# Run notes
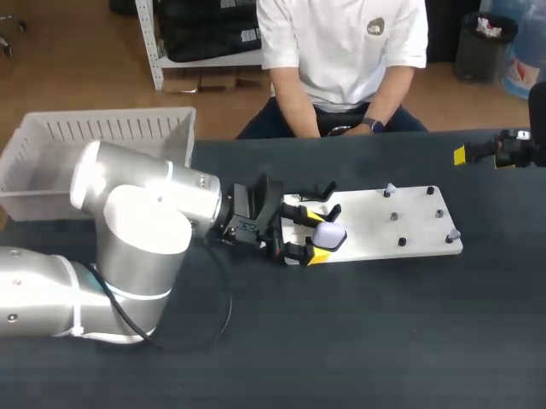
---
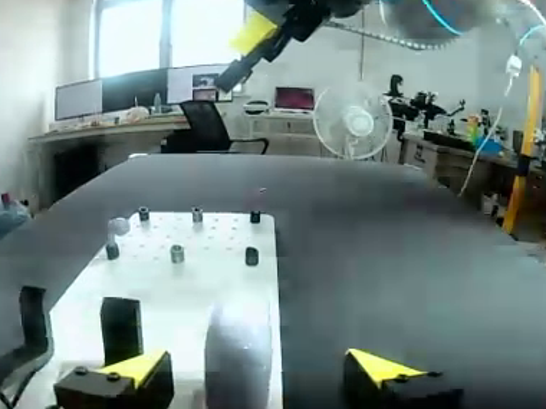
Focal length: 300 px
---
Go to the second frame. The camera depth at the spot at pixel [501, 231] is 34.6 cm.
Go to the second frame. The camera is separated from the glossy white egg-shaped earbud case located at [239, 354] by 8.2 cm.
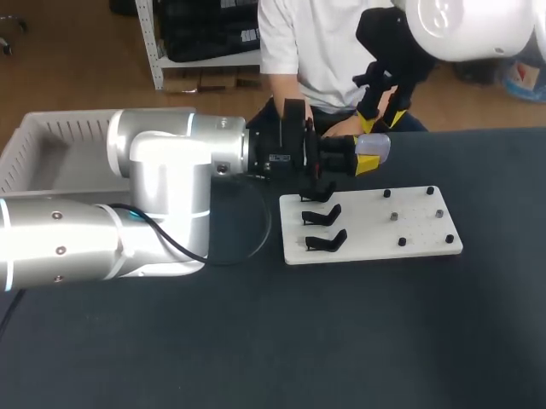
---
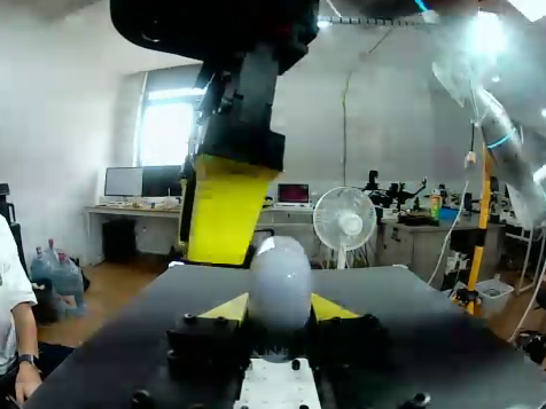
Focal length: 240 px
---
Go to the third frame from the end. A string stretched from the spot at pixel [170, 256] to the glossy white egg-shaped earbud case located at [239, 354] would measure 17.3 cm.
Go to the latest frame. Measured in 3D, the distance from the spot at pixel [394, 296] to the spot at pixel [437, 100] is 336.7 cm.
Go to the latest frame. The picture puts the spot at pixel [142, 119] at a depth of 283.2 cm.
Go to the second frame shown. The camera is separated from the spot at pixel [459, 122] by 225.8 cm.
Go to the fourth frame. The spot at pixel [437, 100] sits 256.3 cm from the camera.
